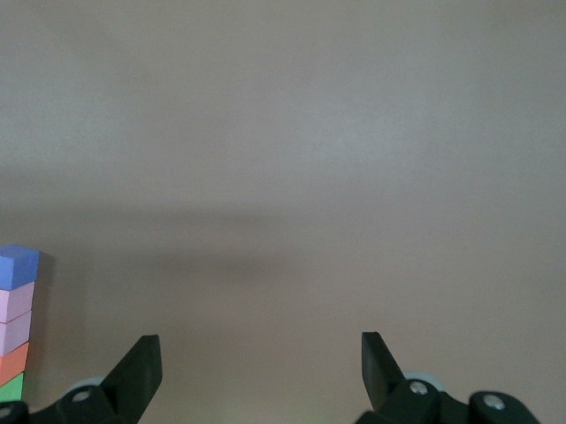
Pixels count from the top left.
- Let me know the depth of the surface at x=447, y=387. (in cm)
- Maybe 65.1 centimetres.
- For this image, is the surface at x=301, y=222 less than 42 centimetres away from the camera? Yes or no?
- No.
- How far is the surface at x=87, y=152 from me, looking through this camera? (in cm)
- Looks like 61.4 centimetres.
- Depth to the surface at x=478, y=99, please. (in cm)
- Its depth is about 57.9 centimetres.
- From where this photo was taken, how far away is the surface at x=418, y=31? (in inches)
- 22.4 inches.
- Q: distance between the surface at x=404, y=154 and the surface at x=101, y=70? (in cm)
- Roughly 55.1 centimetres.
